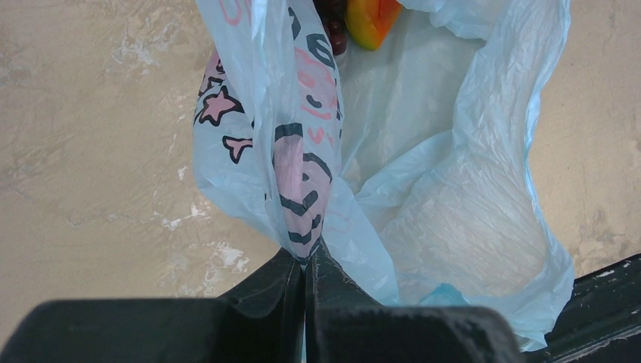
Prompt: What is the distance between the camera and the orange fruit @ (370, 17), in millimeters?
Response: 273

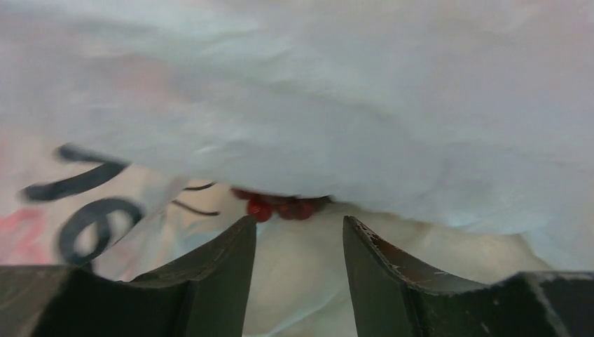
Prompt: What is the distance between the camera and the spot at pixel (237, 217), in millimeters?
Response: 264

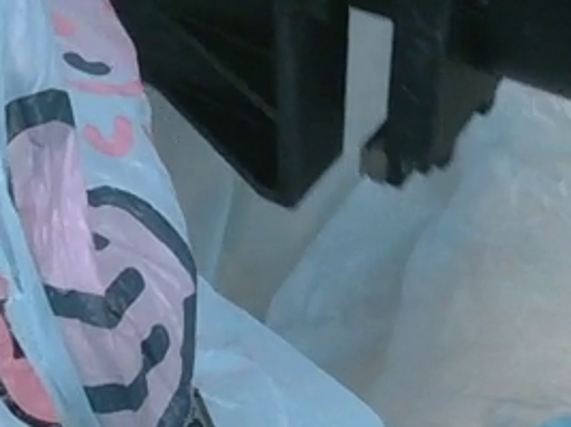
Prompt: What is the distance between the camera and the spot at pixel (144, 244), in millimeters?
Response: 103

